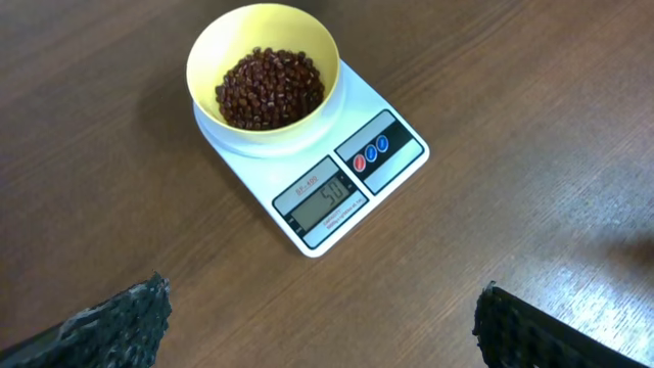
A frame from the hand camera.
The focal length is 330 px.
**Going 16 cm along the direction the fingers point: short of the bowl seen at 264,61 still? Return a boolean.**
true

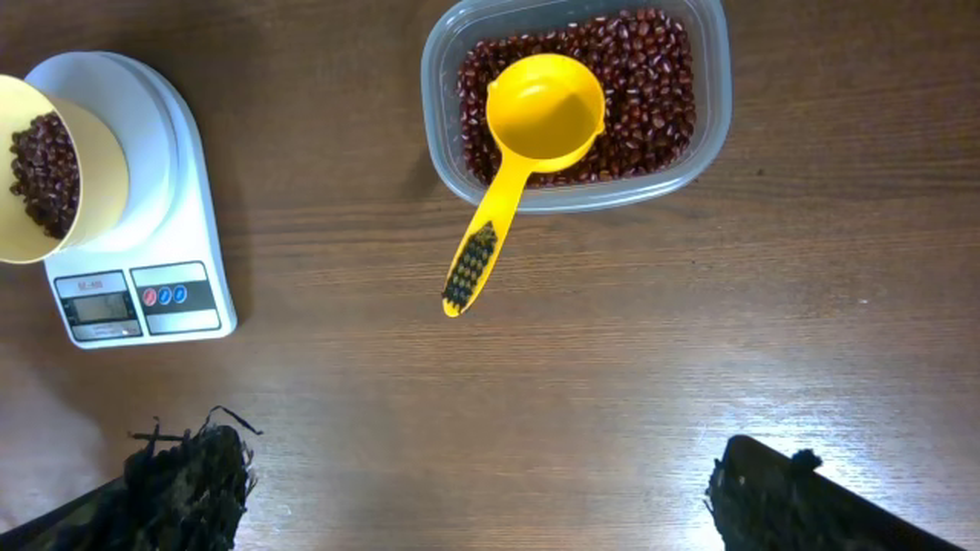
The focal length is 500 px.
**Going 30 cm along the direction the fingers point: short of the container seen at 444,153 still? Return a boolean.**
false

